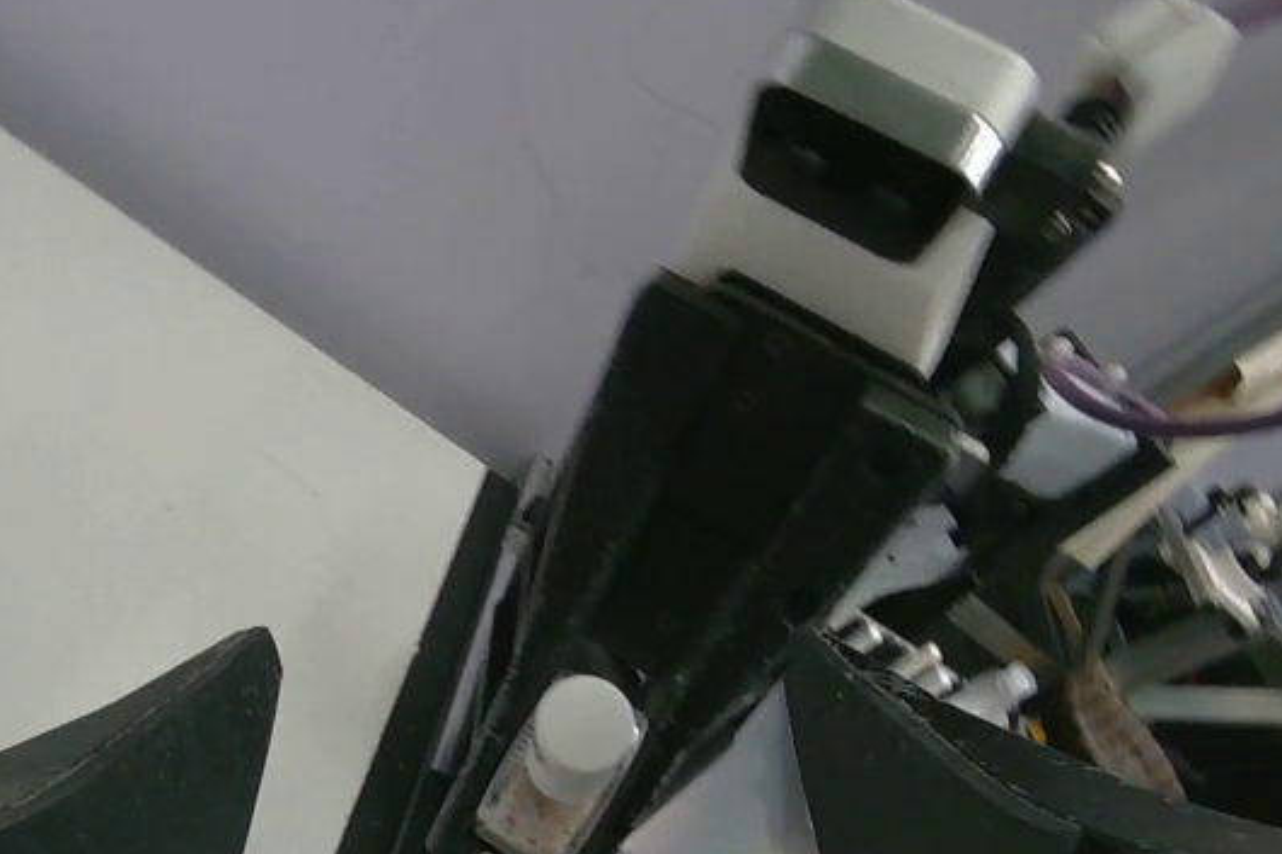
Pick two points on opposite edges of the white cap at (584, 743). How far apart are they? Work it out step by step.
True size ≈ 1.6 cm
Edges: (536, 709), (619, 768)
Apparent size = √((619 - 536)² + (768 - 709)²) = 102 px
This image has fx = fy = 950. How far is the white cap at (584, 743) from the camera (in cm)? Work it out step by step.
Depth = focal length × true size / apparent size = 950 × 1.6 / 102 = 14.9 cm
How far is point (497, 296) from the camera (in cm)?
75.0
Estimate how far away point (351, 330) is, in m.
0.790
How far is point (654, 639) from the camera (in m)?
0.236
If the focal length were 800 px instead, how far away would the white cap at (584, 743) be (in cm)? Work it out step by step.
Depth = focal length × true size / apparent size = 800 × 1.6 / 102 = 12.5 cm
